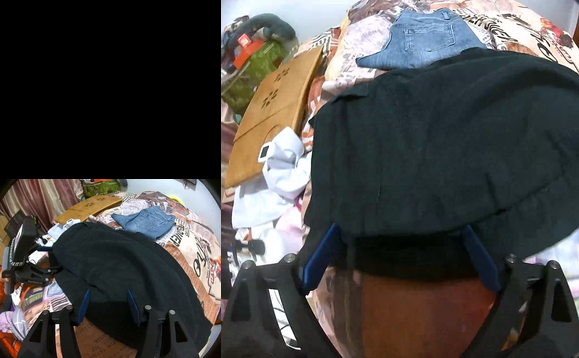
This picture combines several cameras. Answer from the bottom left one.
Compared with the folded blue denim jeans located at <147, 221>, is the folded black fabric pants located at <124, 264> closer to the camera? Yes
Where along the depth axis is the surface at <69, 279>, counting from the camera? 15.7 cm
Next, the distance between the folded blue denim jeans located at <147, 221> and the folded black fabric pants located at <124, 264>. 31.1 cm
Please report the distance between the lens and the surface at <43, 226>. 105.1 cm
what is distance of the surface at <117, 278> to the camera 13.8 cm
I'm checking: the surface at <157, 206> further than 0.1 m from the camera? Yes
